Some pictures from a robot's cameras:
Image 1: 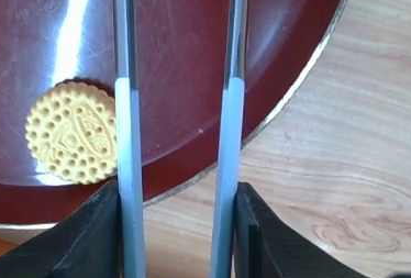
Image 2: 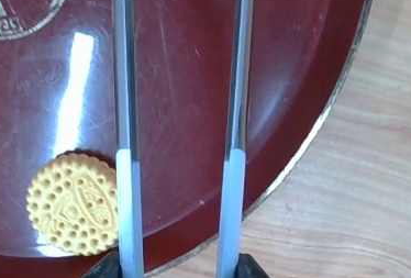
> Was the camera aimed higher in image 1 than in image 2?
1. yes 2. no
2
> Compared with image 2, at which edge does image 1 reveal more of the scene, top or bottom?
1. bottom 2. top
1
